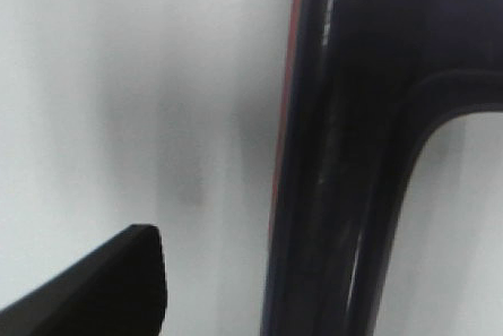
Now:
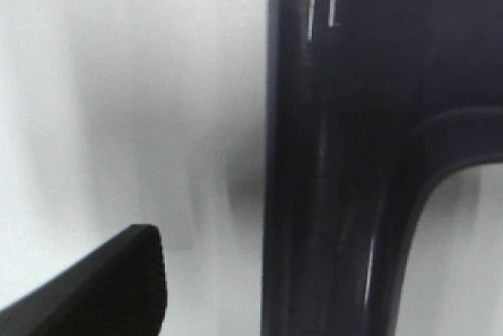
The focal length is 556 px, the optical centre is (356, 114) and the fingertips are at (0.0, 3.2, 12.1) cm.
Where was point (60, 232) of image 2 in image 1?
[78, 213]
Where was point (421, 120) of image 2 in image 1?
[415, 81]
